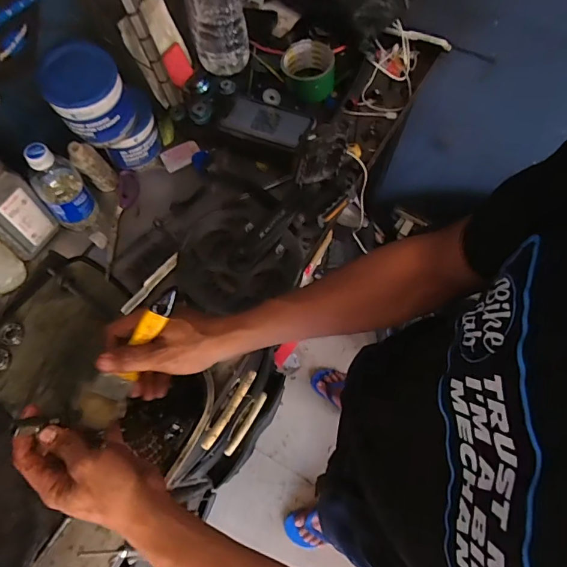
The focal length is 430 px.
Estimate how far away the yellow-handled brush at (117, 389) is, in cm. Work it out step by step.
Edges: (169, 291), (103, 430)
Actual size across the line of sight: about 15.4 cm
Size in pixels = sqrt((169 - 103)^2 + (430 - 291)^2) = 154 px
Distance = focal length * actual size / size in pixels = 430 * 15.4 / 154 = 43.0 cm
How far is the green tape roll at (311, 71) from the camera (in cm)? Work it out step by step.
Edges: (307, 38), (307, 103)
Actual size across the line of sight: about 10.5 cm
Size in pixels = 103 - 38 = 65 px
Distance = focal length * actual size / size in pixels = 430 * 10.5 / 65 = 69.5 cm
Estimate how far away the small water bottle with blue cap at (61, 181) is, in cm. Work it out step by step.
Edges: (27, 145), (92, 226)
Actual size across the line of sight: about 15.0 cm
Size in pixels = sqrt((92 - 27)^2 + (226 - 145)^2) = 104 px
Distance = focal length * actual size / size in pixels = 430 * 15.0 / 104 = 62.0 cm
